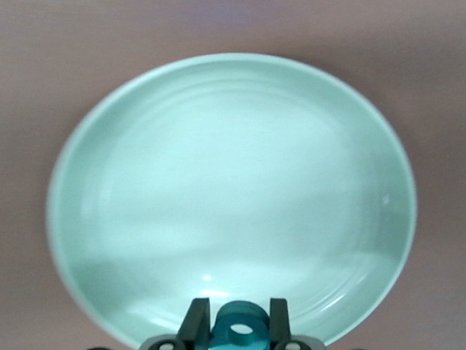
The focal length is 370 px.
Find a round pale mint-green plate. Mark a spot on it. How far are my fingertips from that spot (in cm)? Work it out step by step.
Where the fingertips would meet: pixel (241, 320), depth ~ 16.4 cm
Round pale mint-green plate: pixel (232, 175), depth ~ 21.2 cm
Forward = object depth - fingertip depth = 21.2 - 16.4 = 4.8 cm
Right of the fingertips ~ -0.8 cm
Down from the fingertips ~ -6.6 cm
Straight-line distance = sqrt(forward**2 + right**2 + down**2) = sqrt(4.8**2 + (-0.8)**2 + (-6.6)**2) = 8.2 cm
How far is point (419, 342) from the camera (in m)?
0.285
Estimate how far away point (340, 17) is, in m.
0.185
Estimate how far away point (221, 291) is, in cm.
24.4
